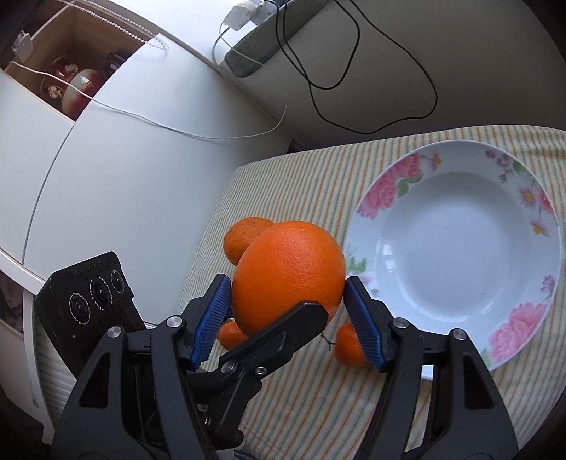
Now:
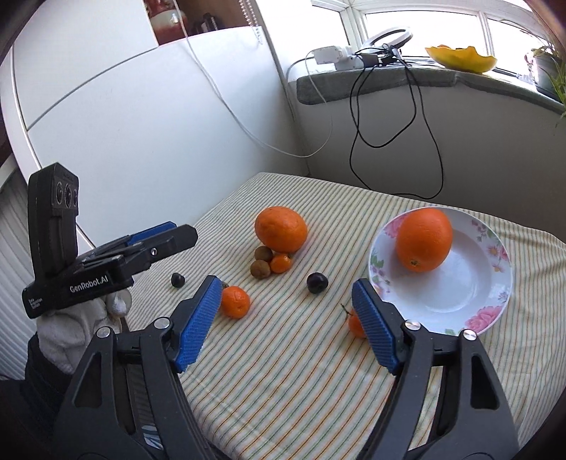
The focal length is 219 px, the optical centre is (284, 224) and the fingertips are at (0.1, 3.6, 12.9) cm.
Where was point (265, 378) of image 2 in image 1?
[277, 405]
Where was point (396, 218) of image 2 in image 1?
[373, 185]
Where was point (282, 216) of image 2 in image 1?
[241, 236]
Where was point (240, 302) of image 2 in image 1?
[234, 336]
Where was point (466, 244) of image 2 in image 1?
[487, 190]
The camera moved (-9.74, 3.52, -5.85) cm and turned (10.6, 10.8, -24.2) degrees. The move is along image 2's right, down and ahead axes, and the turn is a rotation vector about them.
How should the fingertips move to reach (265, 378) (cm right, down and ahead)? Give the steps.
In image 1: (277, 405)
Lens distortion: too large to triangulate
Estimated depth ≈ 17.7 cm
Right of the camera ≈ -1.9 cm
Down from the camera ≈ 15.3 cm
From the fingertips = (right, down, depth) − fingertips = (-1.9, 15.3, 17.7) − (0.1, 3.6, 12.9) = (-2.0, 11.7, 4.8) cm
Between the fingers? no
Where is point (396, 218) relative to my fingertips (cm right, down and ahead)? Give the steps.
In image 1: (373, 185)
Lens distortion: too large to triangulate
Estimated depth ≈ 24.6 cm
Right of the camera ≈ 13.9 cm
Down from the camera ≈ -0.7 cm
From the fingertips = (right, down, depth) − fingertips = (13.9, -0.7, 24.6) − (0.1, 3.6, 12.9) = (13.8, -4.3, 11.7) cm
Between the fingers? no
